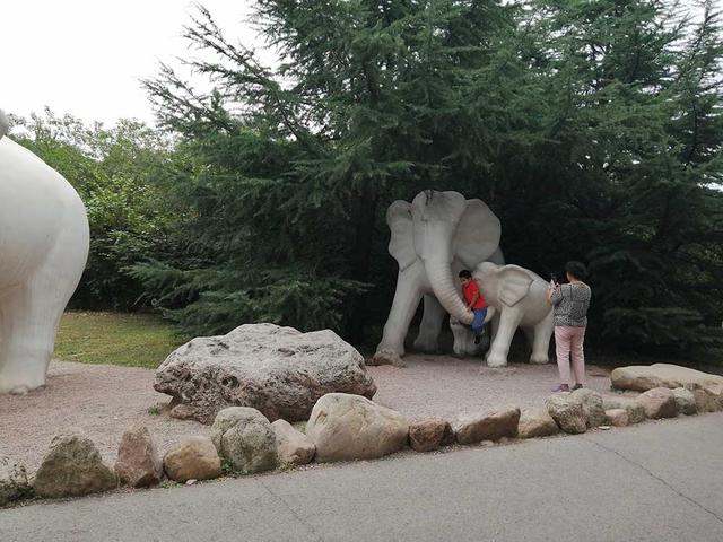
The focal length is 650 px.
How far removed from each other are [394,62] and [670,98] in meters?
3.73

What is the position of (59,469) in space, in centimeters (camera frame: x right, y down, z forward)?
(-138, 90, 295)

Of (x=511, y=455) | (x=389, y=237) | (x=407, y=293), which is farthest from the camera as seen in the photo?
(x=389, y=237)

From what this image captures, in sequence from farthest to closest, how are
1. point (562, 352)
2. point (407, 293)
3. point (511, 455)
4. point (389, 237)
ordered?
point (389, 237) → point (407, 293) → point (562, 352) → point (511, 455)

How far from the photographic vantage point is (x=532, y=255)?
33.5ft

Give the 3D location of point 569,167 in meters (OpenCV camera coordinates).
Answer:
(2.88, -1.43, 8.91)

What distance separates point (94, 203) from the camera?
14.8m

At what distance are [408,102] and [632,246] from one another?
3684 millimetres

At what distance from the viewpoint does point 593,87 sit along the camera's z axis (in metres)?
10.6

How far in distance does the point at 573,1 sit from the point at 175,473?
11029mm

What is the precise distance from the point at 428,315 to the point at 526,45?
3719 mm

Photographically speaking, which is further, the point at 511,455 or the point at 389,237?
the point at 389,237

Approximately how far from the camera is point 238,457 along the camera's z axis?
11.1 feet

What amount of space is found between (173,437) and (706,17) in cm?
911

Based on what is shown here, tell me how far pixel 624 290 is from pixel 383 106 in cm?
411

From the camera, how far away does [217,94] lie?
8.30 m

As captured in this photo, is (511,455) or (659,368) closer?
(511,455)

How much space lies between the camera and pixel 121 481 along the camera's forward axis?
312 cm

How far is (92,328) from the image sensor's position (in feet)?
38.3

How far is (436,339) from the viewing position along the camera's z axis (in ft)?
29.5

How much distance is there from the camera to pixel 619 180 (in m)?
9.91

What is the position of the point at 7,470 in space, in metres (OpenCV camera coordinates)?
(-1.60, 0.90, 2.93)

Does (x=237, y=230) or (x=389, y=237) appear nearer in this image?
(x=237, y=230)
